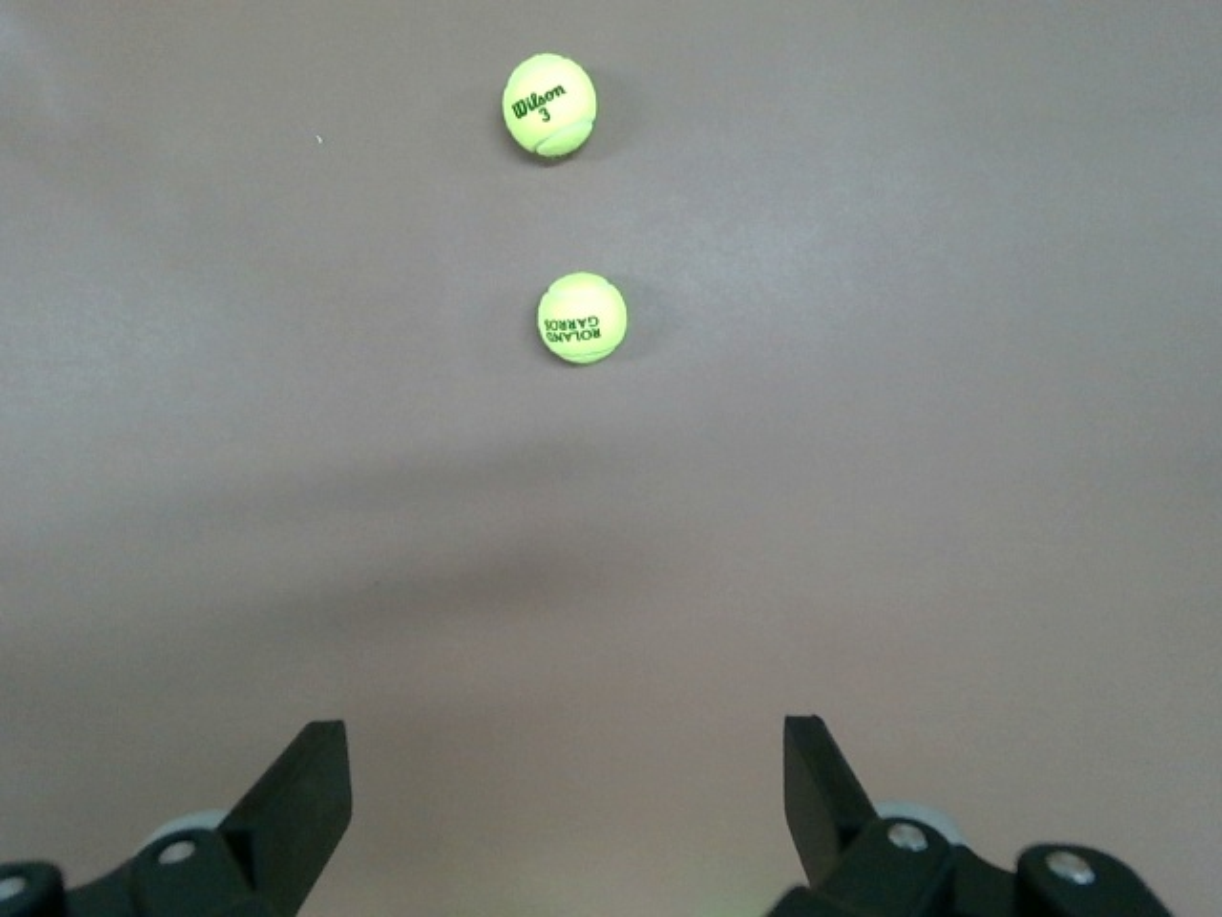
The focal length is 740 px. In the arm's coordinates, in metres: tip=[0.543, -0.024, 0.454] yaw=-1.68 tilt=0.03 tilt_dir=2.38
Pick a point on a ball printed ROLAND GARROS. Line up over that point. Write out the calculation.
Ball printed ROLAND GARROS: at (583, 319)
Spot straight below the gripper: (608, 455)
Offset right in the image ≈ -0.016 m
Offset up in the image ≈ 0.109 m
Image right, in the arm's axes = (cos(yaw), sin(yaw)) = (cos(-1.68), sin(-1.68)) = (-0.109, -0.994)
Image up, in the arm's axes = (-sin(yaw), cos(yaw)) = (0.994, -0.109)
Move = offset right × image right + offset up × image up = -0.016 × (-0.109, -0.994) + 0.109 × (0.994, -0.109) = (0.110, 0.004) m
New position = tip + move = (0.543, -0.024) + (0.110, 0.004) = (0.653, -0.020) m
Length of the move = √(0.110² + 0.004²) = 0.110 m
Already lined up (within 0.02 m)? 0.110 ≥ 0.02, so no
